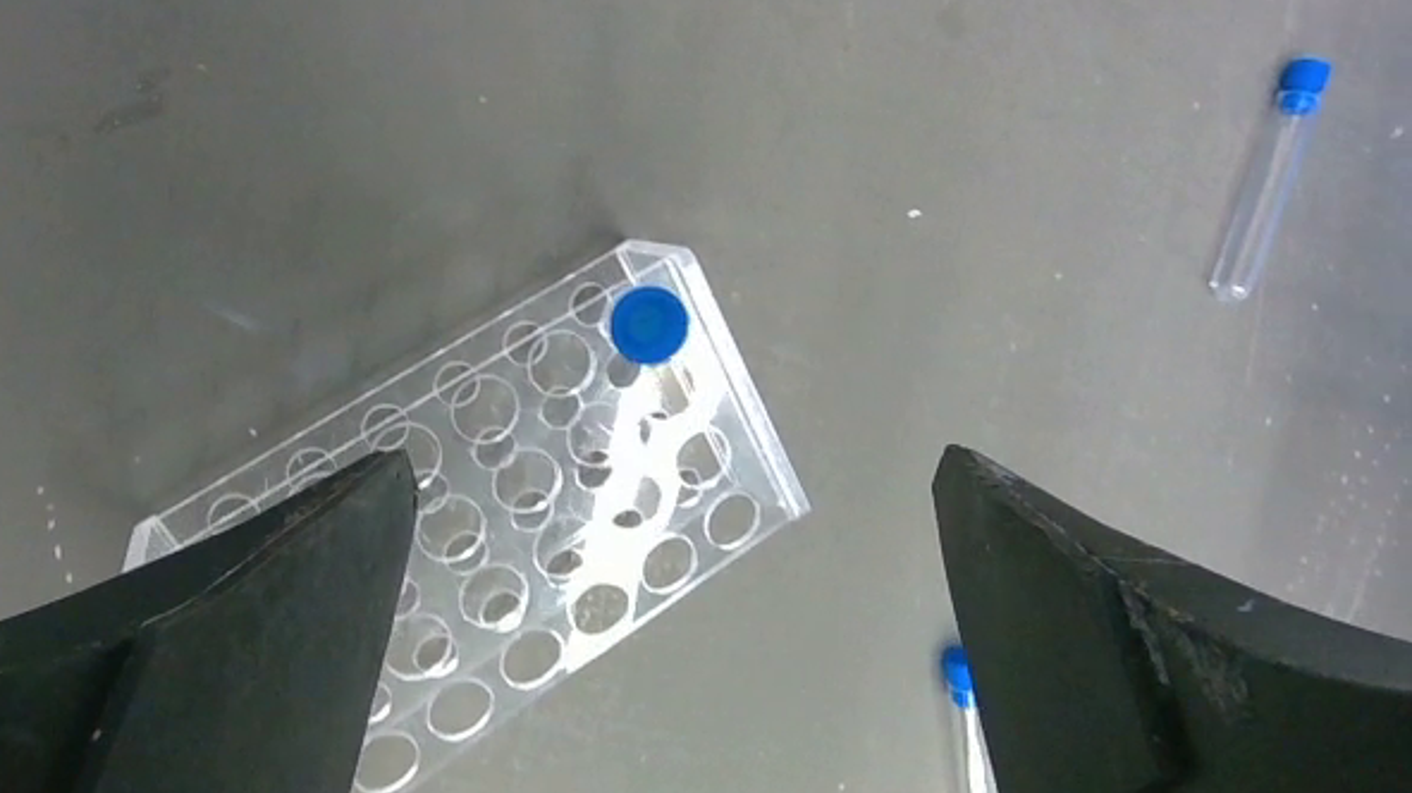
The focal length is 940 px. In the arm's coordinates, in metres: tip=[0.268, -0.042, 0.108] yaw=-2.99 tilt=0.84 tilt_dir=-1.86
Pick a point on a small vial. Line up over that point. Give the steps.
Small vial: at (1277, 161)
Where the gripper would land: (518, 392)
Gap right in the picture ≈ 0.283 m
Gap up in the picture ≈ 0.065 m
Picture right, in the arm's axes = (cos(yaw), sin(yaw)) = (cos(-2.99), sin(-2.99)) = (-0.989, -0.151)
Picture up, in the arm's axes = (-sin(yaw), cos(yaw)) = (0.151, -0.989)
Move = gap right · picture right + gap up · picture up = 0.283 · (-0.989, -0.151) + 0.065 · (0.151, -0.989) = (-0.270, -0.107) m
Target = tip + move = (0.268, -0.042) + (-0.270, -0.107) = (-0.002, -0.149) m
Distance to move = √((-0.270)² + (-0.107)²) = 0.290 m
Lined up before moving (within 0.02 m)? 0.290 ≥ 0.02, so no
